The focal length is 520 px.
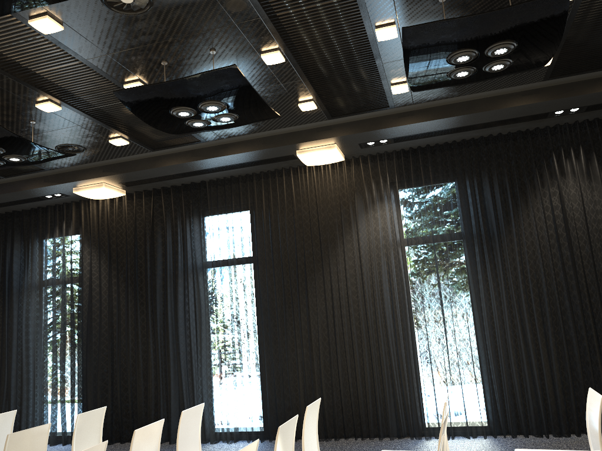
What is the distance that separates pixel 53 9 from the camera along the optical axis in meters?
3.52

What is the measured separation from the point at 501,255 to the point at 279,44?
354 cm

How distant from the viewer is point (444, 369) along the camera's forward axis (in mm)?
6089

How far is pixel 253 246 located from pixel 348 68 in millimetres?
2952

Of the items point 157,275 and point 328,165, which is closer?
point 328,165

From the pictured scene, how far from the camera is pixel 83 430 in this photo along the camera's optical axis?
4295 millimetres

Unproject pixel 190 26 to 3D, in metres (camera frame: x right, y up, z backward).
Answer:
(-0.81, 1.47, -3.85)

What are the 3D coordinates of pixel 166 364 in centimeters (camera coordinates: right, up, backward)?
(-178, -185, -692)

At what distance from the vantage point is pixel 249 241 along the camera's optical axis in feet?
22.6

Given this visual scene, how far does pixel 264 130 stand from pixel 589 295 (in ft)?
13.3

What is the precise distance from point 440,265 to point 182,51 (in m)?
3.75

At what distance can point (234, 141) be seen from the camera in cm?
636

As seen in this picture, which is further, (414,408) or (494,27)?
(414,408)

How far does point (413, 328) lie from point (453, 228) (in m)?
1.30

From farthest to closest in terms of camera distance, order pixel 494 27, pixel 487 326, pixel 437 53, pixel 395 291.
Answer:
pixel 395 291
pixel 487 326
pixel 437 53
pixel 494 27

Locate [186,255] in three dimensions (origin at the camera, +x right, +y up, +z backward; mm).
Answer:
(-1558, -413, -7104)

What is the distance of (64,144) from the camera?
5.98 metres

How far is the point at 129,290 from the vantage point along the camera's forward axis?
725cm

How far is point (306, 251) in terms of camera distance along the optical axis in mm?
6672

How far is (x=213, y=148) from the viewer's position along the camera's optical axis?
6.44 m

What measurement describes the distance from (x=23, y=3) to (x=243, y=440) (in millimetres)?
5612

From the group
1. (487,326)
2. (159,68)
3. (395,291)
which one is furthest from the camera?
(395,291)

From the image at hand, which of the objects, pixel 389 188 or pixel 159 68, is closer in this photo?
pixel 159 68
